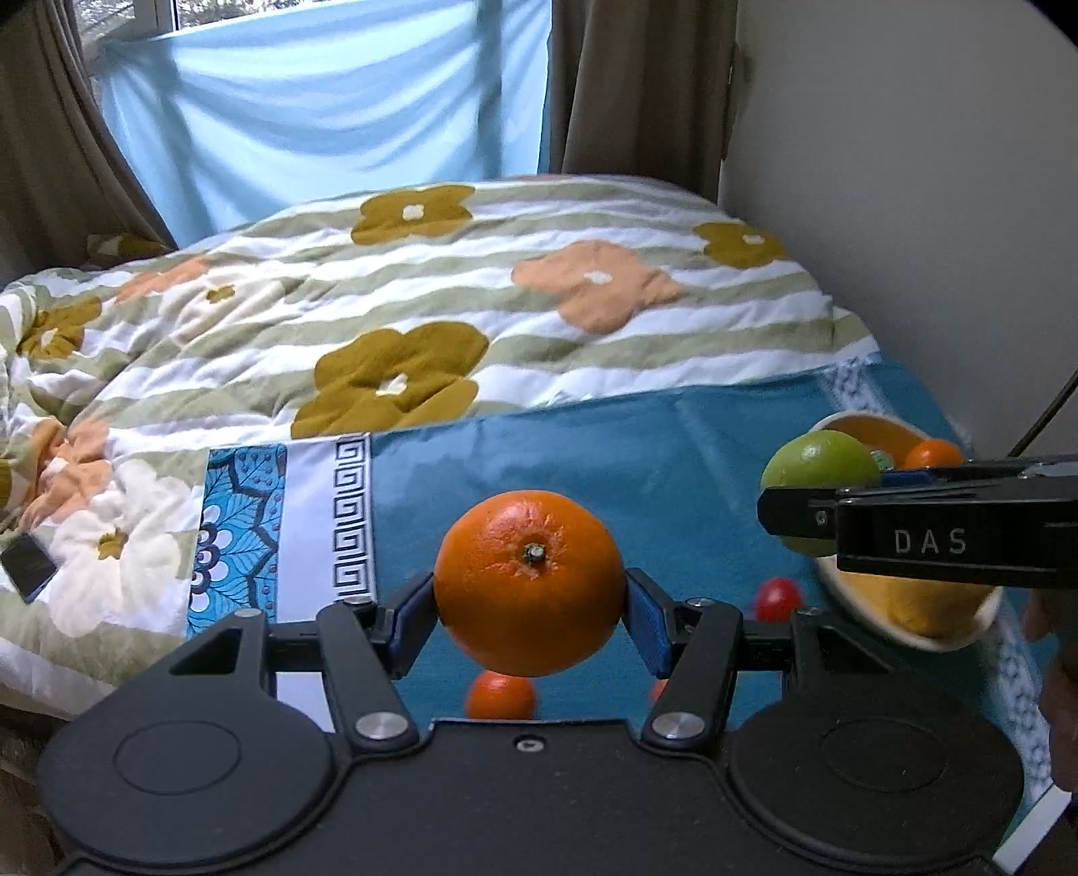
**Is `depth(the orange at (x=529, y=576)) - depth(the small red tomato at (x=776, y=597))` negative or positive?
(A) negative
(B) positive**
(A)

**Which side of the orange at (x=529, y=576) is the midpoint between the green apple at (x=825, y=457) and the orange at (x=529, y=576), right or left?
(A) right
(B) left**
(A)

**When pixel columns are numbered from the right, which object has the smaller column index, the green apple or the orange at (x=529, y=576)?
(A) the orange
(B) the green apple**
(B)

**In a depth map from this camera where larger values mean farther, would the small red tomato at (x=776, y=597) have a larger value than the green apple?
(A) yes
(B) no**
(A)

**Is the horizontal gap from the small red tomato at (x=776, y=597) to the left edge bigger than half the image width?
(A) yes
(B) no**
(A)

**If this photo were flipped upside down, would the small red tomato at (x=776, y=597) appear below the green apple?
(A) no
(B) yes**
(A)

